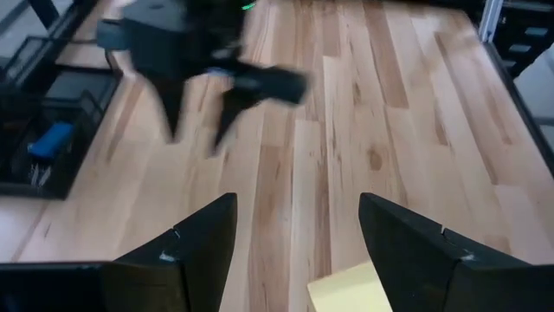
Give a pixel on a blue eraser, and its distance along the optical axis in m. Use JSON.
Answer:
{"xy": [52, 139], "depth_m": 0.300}

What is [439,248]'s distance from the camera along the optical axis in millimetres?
64

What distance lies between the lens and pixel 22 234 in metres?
0.286

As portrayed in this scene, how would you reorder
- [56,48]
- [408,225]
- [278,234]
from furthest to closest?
[56,48]
[278,234]
[408,225]

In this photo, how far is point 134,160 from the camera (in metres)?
0.341

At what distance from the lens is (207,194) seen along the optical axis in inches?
12.88

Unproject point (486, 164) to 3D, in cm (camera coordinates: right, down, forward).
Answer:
(28.9, 0.8, 38.6)

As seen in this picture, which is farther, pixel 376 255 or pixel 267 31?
pixel 267 31

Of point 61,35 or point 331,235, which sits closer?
point 331,235

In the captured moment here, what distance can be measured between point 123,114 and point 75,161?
85 mm

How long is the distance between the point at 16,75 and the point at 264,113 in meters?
0.326

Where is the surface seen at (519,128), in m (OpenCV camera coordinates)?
(0.371, -0.046, 0.427)

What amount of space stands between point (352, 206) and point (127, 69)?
381mm

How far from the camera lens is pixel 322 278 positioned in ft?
0.950

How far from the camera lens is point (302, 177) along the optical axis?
0.350 m

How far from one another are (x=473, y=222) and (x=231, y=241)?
1.164ft

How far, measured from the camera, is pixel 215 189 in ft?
1.086

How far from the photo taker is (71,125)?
31.6 cm
